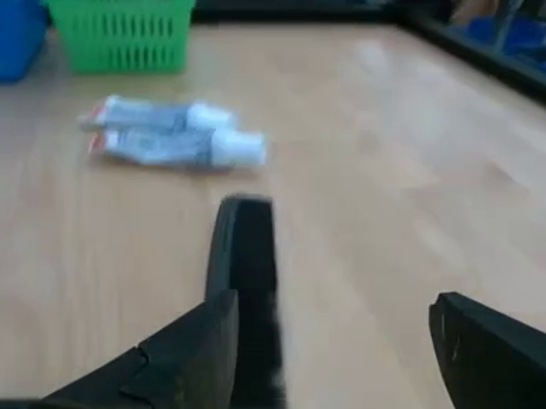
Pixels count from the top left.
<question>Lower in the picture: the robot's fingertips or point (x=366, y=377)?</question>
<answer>Point (x=366, y=377) is lower in the picture.</answer>
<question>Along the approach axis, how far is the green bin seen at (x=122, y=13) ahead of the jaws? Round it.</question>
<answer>About 12 in along the axis.</answer>
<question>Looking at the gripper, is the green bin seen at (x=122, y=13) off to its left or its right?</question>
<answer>For the green bin seen at (x=122, y=13), it's left.</answer>
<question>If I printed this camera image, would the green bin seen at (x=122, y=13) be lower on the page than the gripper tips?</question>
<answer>No.</answer>
